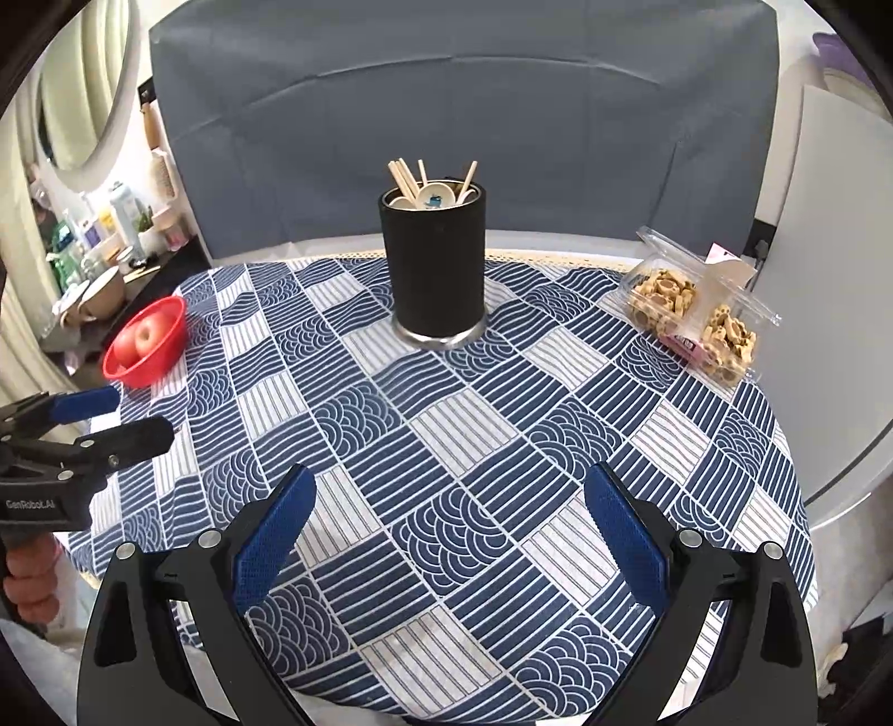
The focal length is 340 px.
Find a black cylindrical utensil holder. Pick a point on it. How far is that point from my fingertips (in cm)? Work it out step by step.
Where the fingertips would meet: at (448, 465), depth ≈ 12.9 cm
Black cylindrical utensil holder: at (435, 248), depth ≈ 30.2 cm
Forward = object depth - fingertip depth = 30.2 - 12.9 = 17.3 cm
Right of the fingertips ≈ -1.0 cm
Down from the fingertips ≈ -14.9 cm
Straight-line distance = sqrt(forward^2 + right^2 + down^2) = sqrt(17.3^2 + (-1.0)^2 + (-14.9)^2) = 22.9 cm
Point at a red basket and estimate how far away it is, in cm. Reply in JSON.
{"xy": [159, 361], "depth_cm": 35.8}
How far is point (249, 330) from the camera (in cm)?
43.3
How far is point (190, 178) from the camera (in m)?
0.482
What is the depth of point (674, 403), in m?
0.311
